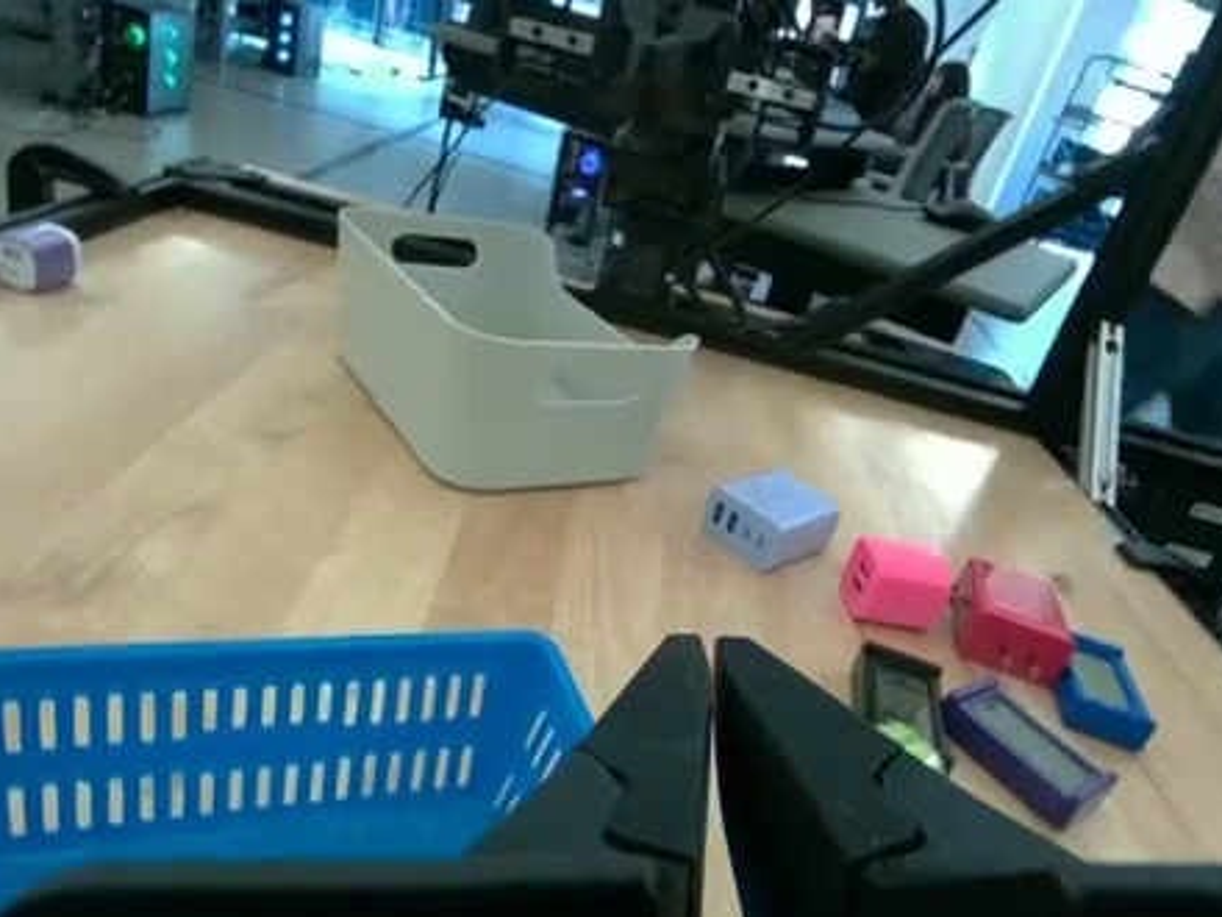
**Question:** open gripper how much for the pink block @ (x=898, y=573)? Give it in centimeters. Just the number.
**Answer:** 5

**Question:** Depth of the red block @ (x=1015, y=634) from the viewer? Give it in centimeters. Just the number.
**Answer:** 41

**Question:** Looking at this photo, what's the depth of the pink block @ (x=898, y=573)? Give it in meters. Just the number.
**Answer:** 0.42

